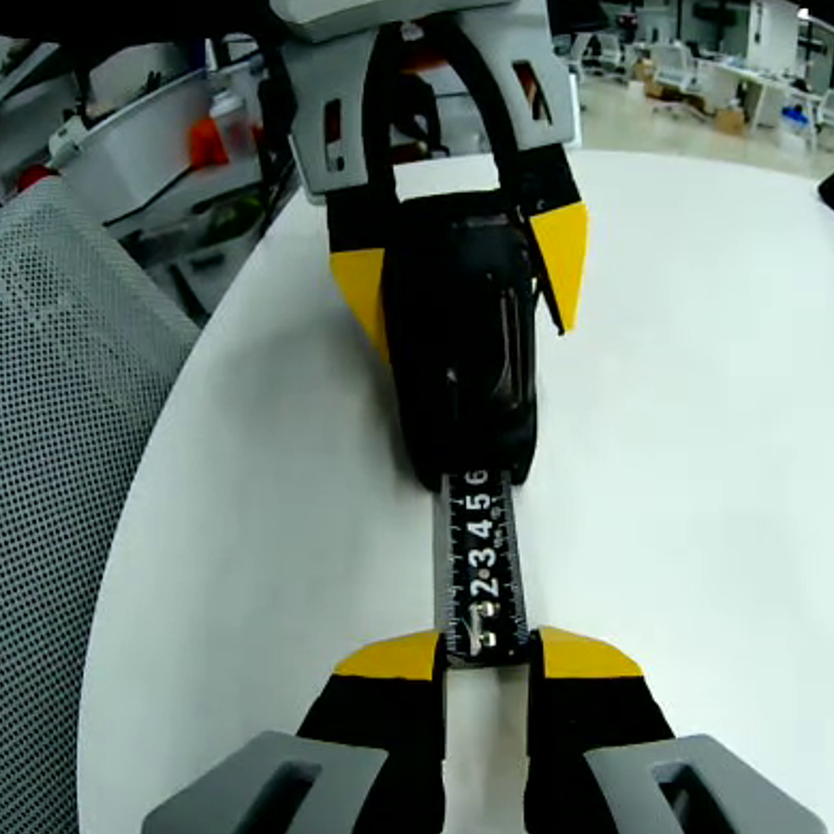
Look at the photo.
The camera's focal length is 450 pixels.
> I'm curious how wide the tape measure is. (Unit: cm)
It's about 2.3 cm across.
